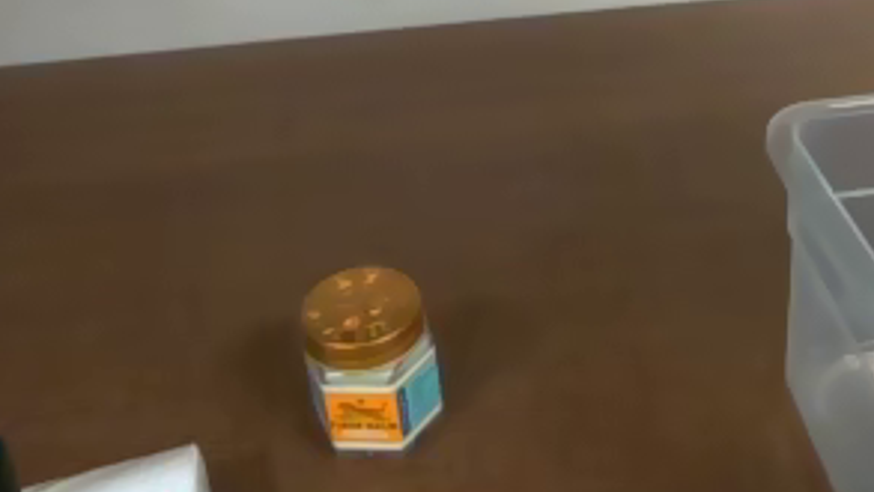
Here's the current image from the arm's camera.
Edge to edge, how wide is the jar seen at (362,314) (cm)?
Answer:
Maybe 3.9 cm.
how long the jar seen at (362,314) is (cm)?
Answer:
I'd say 5.8 cm.
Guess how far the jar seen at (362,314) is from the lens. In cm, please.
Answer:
29.8 cm or so.
